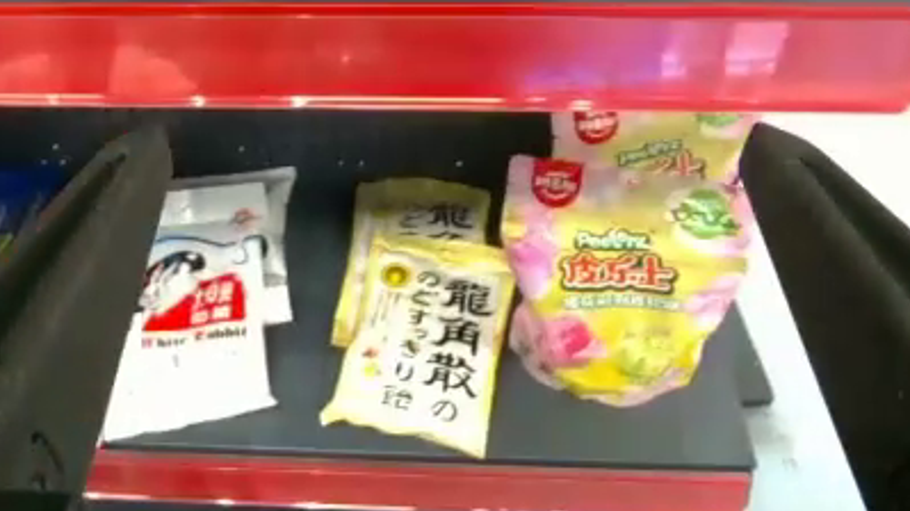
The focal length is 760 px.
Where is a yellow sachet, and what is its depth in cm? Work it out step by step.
Location: (420, 366)
Endpoints: (363, 325), (501, 355)
Size in pixels = √((501 − 363)² + (355 − 325)²) = 141 px
True size ≈ 11.8 cm
Depth = focal length × true size / size in pixels = 760 × 11.8 / 141 = 63.6 cm
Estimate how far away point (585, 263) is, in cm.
55.0
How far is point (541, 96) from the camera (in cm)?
28.5
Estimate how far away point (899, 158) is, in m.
1.490
